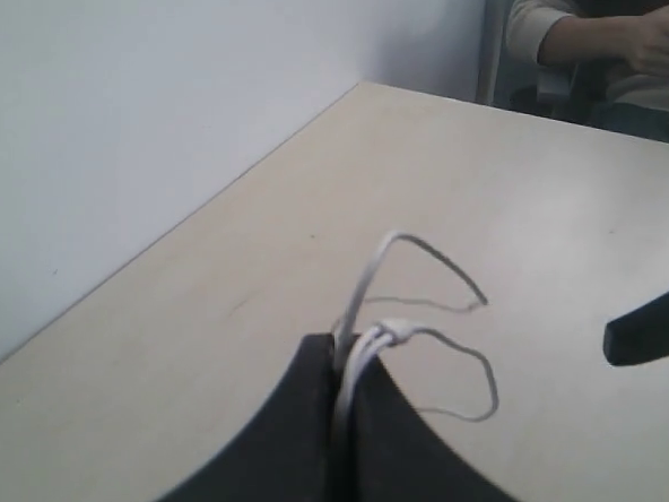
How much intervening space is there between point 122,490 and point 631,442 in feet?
1.196

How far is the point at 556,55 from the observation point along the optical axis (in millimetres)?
861

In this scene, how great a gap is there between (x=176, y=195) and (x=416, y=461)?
1.905ft

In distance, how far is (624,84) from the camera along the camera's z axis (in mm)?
858

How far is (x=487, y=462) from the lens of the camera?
40.3 cm

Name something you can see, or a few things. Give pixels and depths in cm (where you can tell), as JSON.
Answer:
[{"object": "seated person", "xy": [609, 48], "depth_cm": 77.1}, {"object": "white wall", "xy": [147, 115], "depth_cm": 54.3}, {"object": "cable", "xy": [366, 276]}]

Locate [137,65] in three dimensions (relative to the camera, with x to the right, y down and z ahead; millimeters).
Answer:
(-182, -172, 511)

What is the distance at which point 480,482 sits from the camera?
6.9 centimetres

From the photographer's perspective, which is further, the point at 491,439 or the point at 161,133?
the point at 161,133

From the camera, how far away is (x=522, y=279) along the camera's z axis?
0.531 m

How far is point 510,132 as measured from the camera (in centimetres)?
72.5

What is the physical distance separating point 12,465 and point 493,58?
1.218 m

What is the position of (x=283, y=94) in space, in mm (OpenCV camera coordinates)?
(-67, -203, 713)

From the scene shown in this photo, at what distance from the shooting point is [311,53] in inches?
28.93

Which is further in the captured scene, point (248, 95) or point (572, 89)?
point (572, 89)

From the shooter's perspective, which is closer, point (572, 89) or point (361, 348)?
point (361, 348)

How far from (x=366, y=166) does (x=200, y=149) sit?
0.668ft

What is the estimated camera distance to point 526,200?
618mm
